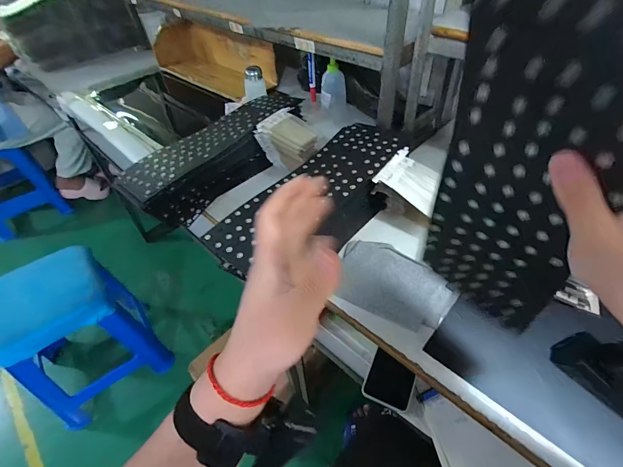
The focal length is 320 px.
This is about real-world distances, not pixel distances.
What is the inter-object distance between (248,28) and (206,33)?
0.463 meters

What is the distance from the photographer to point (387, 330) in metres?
0.427

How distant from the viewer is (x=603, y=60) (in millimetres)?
154

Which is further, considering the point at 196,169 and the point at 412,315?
the point at 196,169

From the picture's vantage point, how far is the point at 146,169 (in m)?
0.590

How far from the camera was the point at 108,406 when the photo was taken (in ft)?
3.730

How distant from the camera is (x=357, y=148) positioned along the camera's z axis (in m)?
0.571

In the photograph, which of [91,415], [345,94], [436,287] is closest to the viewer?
[436,287]

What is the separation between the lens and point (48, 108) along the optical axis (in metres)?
1.831

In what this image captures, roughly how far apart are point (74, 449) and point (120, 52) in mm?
1567

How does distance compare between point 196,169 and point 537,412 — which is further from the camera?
point 196,169

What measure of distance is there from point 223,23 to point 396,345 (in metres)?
0.926

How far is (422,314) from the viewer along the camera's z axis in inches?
17.08

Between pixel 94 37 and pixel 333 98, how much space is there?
121.6 centimetres

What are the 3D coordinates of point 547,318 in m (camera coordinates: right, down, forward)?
(0.235, 0.085, 0.318)

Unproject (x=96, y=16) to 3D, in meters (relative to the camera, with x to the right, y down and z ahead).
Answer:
(-0.886, -0.895, 1.316)

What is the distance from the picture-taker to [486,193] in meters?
0.269

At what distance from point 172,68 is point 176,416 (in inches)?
48.81

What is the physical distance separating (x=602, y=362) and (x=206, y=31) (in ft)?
4.509

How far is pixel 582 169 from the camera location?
20.0cm

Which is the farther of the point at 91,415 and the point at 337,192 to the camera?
the point at 91,415

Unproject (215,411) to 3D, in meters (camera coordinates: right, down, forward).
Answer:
(-0.070, 0.131, 0.234)

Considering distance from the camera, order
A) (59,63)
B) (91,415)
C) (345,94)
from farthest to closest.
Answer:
1. (59,63)
2. (91,415)
3. (345,94)
